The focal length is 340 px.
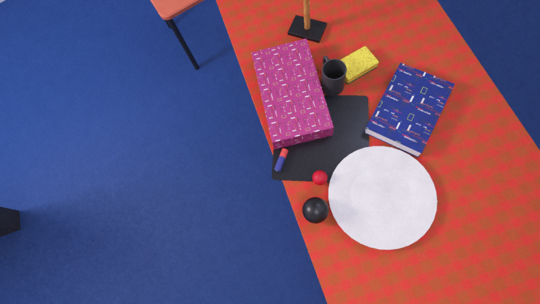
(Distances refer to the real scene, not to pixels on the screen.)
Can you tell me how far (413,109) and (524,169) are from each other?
0.311 metres

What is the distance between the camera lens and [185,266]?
1.666m

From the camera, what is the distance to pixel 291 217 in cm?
168.3

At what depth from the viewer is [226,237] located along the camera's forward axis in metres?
1.689

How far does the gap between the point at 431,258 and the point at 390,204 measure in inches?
6.14

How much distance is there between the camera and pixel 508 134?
901 millimetres

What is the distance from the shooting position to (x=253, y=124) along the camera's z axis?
6.157ft

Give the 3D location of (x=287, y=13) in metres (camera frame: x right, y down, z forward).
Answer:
(0.057, -0.456, 1.119)

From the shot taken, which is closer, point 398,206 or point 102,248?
point 398,206

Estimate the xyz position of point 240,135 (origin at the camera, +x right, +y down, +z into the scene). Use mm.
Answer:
(-160, -91, 1864)

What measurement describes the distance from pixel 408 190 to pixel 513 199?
9.94 inches

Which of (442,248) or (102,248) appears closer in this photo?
(442,248)

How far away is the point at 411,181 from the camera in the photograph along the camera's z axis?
0.882 m

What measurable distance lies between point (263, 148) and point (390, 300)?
44.48 inches

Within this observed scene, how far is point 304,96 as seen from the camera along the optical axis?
94.5cm

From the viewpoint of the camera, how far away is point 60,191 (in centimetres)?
188.2

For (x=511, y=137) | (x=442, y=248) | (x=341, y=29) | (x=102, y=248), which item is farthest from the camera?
(x=102, y=248)

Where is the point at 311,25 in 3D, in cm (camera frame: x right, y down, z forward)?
(13.2, -40.1, 107.4)

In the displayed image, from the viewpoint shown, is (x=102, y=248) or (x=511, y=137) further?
(x=102, y=248)

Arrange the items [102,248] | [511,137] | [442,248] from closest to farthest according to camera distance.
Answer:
1. [442,248]
2. [511,137]
3. [102,248]

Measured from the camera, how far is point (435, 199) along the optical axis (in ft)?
2.798

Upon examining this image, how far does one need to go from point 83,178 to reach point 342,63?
1.616m

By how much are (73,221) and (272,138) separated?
1445 mm
